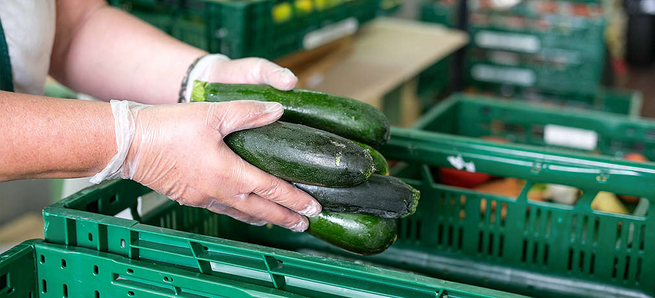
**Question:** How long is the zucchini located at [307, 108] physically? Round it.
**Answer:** 19 centimetres

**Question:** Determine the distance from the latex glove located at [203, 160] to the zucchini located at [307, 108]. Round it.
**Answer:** 13 centimetres

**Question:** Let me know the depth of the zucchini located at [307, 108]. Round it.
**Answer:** 98 centimetres

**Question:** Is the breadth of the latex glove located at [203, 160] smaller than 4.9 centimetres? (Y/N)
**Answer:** N

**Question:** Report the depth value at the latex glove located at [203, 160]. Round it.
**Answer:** 90 centimetres

